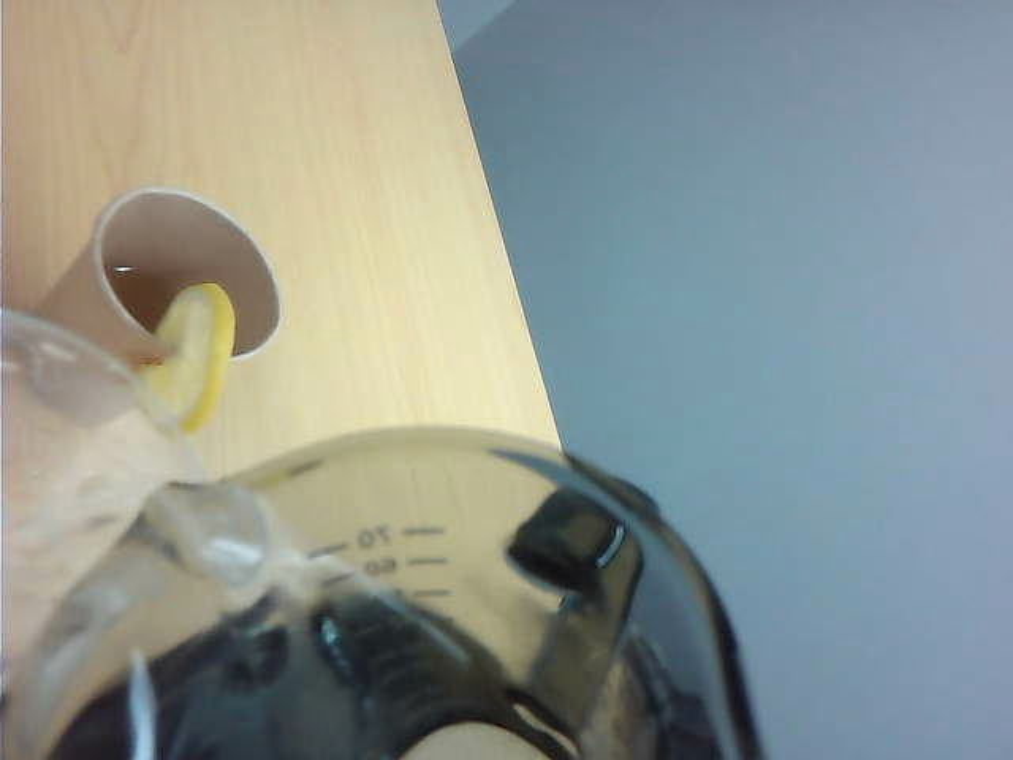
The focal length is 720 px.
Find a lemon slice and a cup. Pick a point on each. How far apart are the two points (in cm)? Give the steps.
Lemon slice: at (198, 323), depth ≈ 24.8 cm
Cup: at (160, 241), depth ≈ 30.3 cm
Difference in the image plane ≈ 5.5 cm
Depth difference = 30.3 − 24.8 = 5.5 cm
Distance = √(difference in the image plane² + depth difference²) = √(5.5² + 5.5²) = 7.8 cm
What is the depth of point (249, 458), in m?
0.378
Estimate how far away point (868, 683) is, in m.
1.475
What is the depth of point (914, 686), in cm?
142.5
